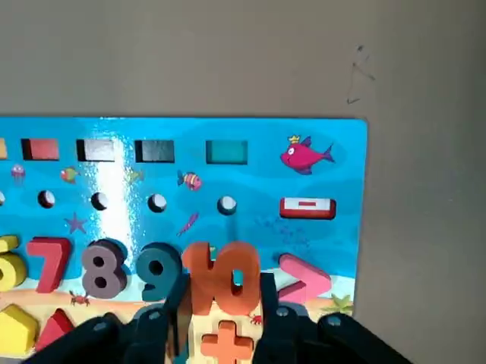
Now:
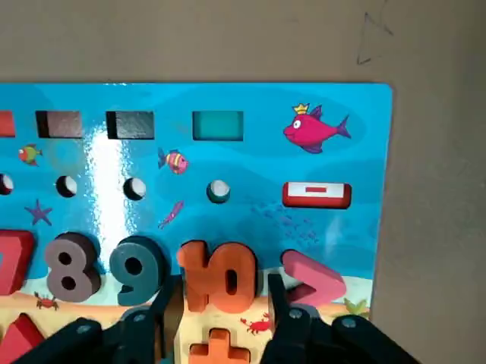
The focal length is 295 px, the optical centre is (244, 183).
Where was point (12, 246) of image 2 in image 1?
[54, 251]
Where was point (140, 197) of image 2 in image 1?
[162, 210]
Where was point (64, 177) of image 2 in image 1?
[97, 193]
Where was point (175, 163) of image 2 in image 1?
[191, 182]
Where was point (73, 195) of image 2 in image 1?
[104, 208]
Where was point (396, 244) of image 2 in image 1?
[373, 248]
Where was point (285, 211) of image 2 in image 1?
[282, 221]
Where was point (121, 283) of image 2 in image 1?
[145, 283]
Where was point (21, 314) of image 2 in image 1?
[57, 309]
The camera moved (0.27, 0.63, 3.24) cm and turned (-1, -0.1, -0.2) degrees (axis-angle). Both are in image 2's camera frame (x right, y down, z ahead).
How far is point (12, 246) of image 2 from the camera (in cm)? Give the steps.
In image 1: (54, 251)
Lens distortion: small
With the camera's turn undone = (54, 251) rotated by (1, 0.1, 0.2) degrees = (55, 245)
Disparity in x = 55 - 12 = 43 px
Pixels from centre = 55 - 244 = -189 px
Depth = (focal length · move right - pixels from centre · move ahead) / disparity = (295 · 0.27 - (-189) · 3.24) / 43 = (79.65 - (-612.36)) / 43 = 692.01 / 43 = 16.1 cm
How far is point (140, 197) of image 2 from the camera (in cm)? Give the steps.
In image 1: (162, 210)
Lens distortion: small
With the camera's turn undone = (162, 210) rotated by (1, 0.1, 0.2) degrees = (163, 205)
Disparity in x = 163 - 140 = 23 px
Pixels from centre = 163 - 244 = -81 px
Depth = (focal length · move right - pixels from centre · move ahead) / disparity = (295 · 0.27 - (-81) · 3.24) / 23 = (79.65 - (-262.44)) / 23 = 342.09 / 23 = 14.9 cm
